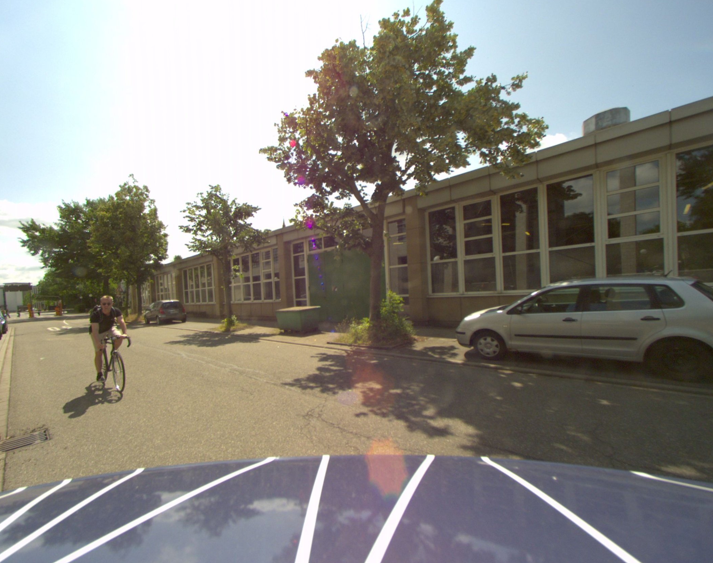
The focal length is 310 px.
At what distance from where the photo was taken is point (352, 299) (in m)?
13.8

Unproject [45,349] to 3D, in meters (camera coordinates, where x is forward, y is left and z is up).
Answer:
(10.76, 12.16, -2.63)

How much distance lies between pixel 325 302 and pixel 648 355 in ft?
37.8

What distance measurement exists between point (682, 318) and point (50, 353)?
16331mm

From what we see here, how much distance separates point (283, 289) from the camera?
634 inches

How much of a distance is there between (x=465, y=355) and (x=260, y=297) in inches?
557

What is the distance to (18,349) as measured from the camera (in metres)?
11.1

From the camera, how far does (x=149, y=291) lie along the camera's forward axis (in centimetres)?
3280

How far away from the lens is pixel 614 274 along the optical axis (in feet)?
27.7

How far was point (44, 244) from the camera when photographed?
4052 cm

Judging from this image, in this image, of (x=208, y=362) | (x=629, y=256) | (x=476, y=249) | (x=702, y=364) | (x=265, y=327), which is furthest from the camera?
(x=476, y=249)

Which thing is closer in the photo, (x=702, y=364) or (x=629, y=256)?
(x=702, y=364)

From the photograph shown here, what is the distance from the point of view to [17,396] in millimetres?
5199

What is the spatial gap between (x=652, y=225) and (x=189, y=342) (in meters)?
23.6

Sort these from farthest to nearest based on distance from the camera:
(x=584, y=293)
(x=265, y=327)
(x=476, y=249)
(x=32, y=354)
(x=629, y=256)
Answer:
(x=476, y=249), (x=265, y=327), (x=32, y=354), (x=629, y=256), (x=584, y=293)

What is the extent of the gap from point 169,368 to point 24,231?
167 feet

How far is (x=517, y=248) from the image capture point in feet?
72.6

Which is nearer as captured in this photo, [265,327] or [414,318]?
[414,318]

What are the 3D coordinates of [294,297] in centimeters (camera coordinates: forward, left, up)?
(1630, 343, -85)

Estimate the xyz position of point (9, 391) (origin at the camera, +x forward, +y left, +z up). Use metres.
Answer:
(5.48, 7.08, -2.22)

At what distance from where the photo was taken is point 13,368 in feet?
25.0

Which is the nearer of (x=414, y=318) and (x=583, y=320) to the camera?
(x=583, y=320)

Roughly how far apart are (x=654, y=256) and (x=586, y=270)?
124cm
